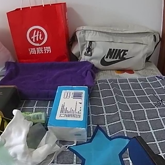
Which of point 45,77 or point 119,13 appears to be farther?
point 119,13

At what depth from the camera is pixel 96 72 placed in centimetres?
66.7

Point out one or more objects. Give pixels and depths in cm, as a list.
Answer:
- blue star (102, 156): 33.5 cm

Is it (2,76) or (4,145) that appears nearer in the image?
(4,145)

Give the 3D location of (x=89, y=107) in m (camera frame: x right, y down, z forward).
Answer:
(0.021, 0.076, 0.485)

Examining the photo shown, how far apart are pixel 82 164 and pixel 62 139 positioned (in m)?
0.087

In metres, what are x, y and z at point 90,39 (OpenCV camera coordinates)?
(0.037, -0.173, 0.642)

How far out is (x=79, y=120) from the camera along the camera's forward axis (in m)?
0.368

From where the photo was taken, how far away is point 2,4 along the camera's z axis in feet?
2.099

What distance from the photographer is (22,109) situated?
479 millimetres

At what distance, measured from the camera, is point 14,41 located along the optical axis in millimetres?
634

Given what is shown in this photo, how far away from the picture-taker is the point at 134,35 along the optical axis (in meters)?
0.635

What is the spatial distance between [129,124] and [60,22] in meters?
0.447

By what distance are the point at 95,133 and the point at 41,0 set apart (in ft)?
2.000

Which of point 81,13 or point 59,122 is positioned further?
point 81,13

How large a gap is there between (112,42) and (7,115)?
476mm

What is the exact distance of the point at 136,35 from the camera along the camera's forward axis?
63.5 centimetres

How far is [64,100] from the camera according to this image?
427mm
